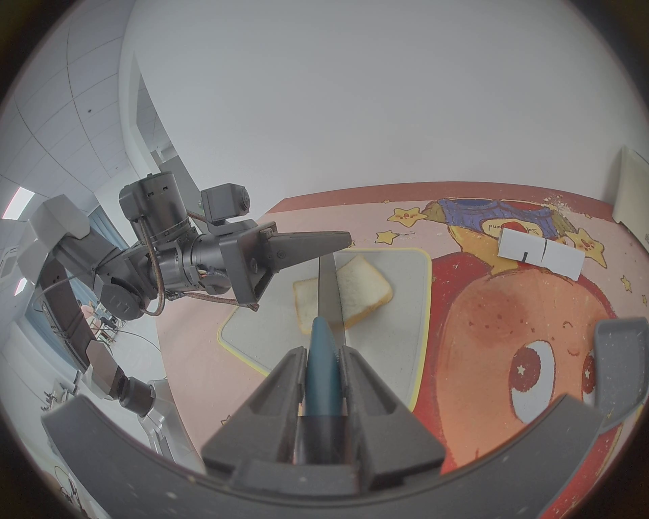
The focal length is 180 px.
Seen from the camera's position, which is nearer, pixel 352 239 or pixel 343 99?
pixel 352 239

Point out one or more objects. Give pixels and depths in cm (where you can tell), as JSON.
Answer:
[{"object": "bread", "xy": [364, 286], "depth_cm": 18.3}, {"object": "knife", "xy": [329, 290]}]

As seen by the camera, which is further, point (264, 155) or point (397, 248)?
point (264, 155)

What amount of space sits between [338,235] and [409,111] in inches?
13.43

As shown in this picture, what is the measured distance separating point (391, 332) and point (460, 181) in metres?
0.370

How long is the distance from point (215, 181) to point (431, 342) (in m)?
1.135

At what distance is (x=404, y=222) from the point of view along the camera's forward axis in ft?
0.876

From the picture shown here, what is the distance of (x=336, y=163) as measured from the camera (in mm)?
443

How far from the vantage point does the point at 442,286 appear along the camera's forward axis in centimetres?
16.2

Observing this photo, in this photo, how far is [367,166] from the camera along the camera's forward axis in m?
0.403

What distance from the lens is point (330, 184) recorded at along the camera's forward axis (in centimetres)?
50.3

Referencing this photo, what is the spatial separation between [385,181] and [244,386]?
1.581 feet

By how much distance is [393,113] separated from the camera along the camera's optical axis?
0.937 feet

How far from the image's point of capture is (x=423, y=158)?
31.9cm

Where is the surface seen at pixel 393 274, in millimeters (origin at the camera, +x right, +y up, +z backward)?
(81, -19, -195)

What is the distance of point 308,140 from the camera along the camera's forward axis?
0.434 m

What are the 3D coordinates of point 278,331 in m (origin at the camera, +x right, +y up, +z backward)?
(-0.053, -0.086, -0.191)

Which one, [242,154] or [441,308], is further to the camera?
[242,154]
